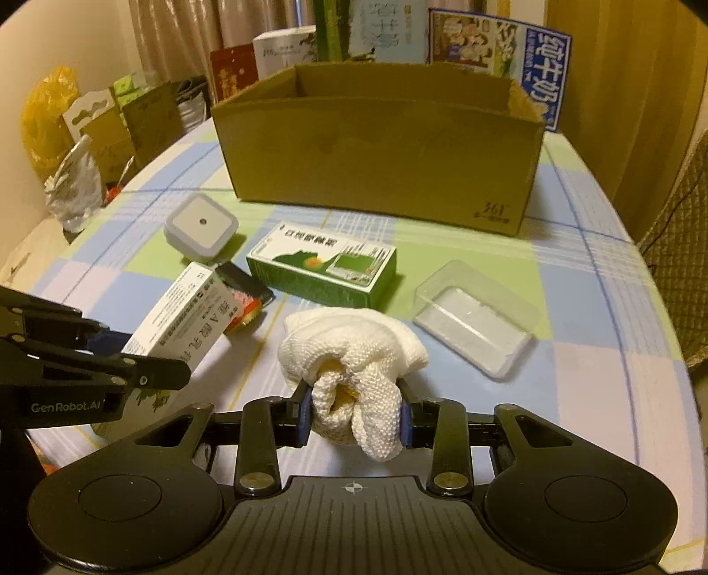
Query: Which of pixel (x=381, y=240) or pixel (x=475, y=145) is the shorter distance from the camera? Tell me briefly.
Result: That's pixel (x=475, y=145).
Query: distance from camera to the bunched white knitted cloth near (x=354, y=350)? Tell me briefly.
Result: Close to 4.4 in.
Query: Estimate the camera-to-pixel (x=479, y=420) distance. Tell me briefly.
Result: Pixel (x=479, y=420) sits about 3.5 in away.
